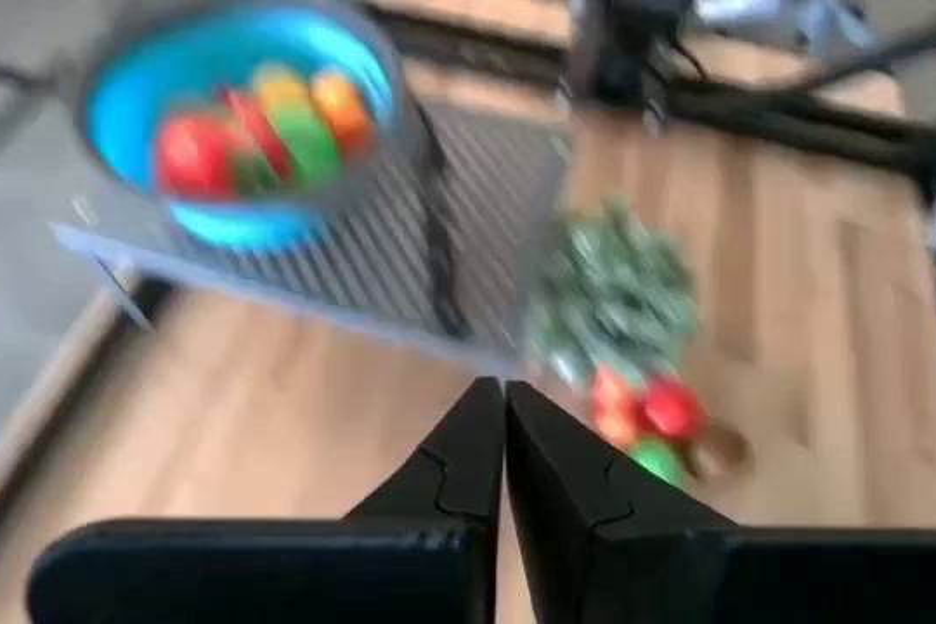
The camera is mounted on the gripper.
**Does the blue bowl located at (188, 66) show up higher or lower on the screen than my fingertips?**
higher

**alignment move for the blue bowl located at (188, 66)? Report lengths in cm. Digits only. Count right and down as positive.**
[-19.4, -8.7]

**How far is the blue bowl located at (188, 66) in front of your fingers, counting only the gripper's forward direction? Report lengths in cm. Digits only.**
32.7

